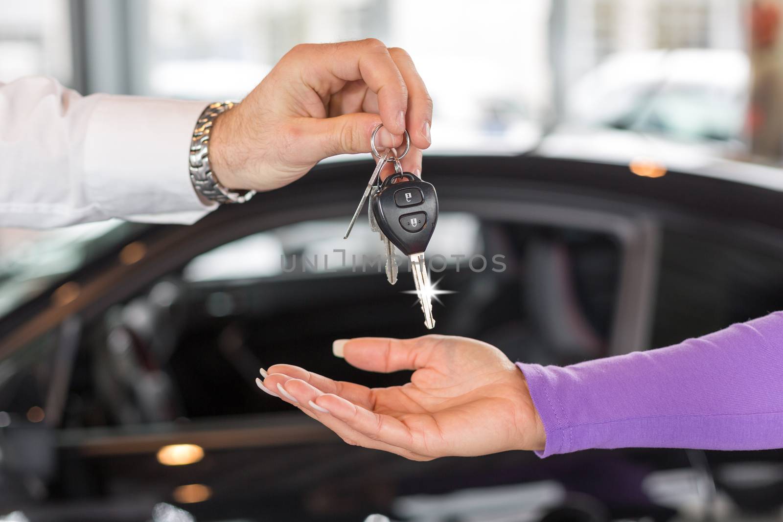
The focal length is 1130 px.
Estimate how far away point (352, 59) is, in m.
0.676
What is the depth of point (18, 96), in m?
0.786
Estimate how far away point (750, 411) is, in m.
0.681
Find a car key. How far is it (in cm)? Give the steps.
Position in the image: (409, 225)
Opposite edges: (395, 161), (431, 327)
Size in the image = sqrt((431 - 395)^2 + (327 - 161)^2) = 170 px
Real size ≈ 9.3 cm
Distance from the camera = focal length * real size / size in the image = 1130 * 9.3 / 170 = 61.8 cm
